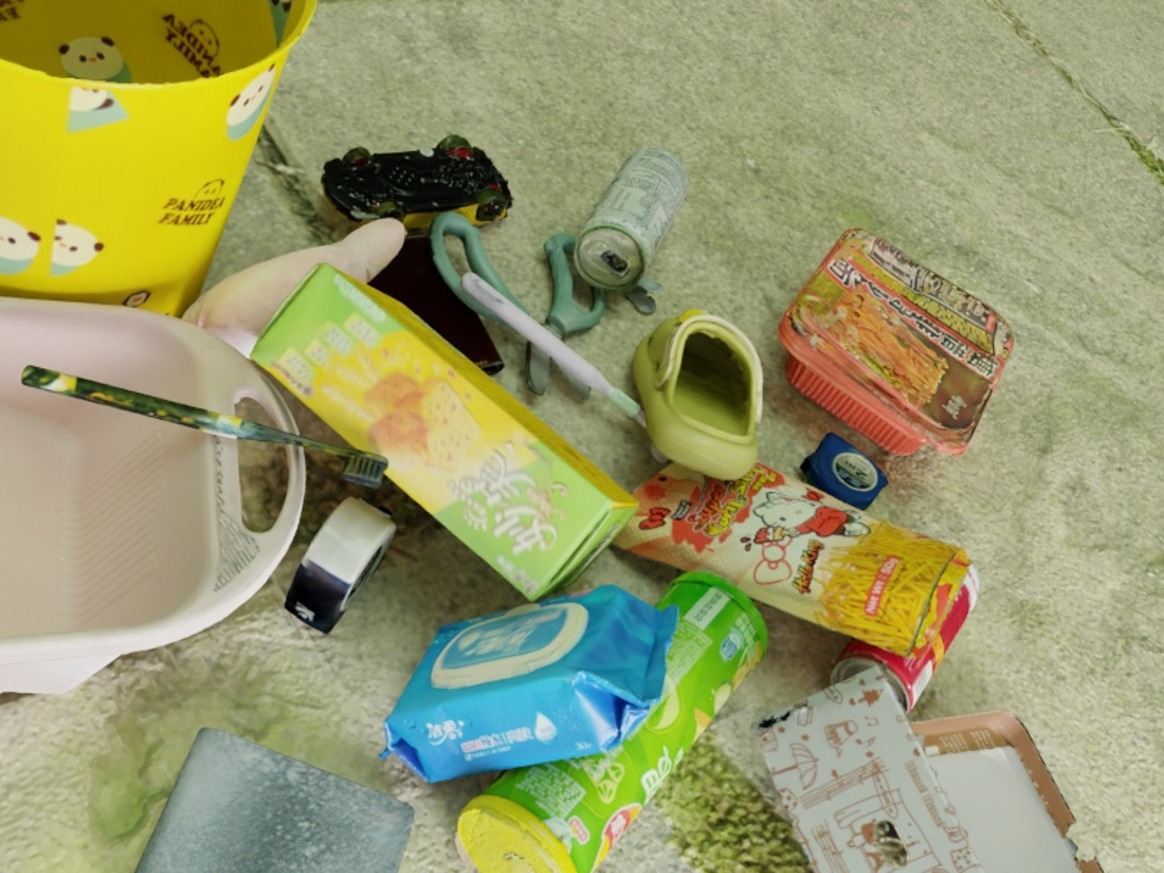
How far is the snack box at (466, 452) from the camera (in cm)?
76.2
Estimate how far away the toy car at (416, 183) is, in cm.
97.2
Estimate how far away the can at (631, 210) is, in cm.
101.6
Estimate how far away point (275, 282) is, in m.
0.789
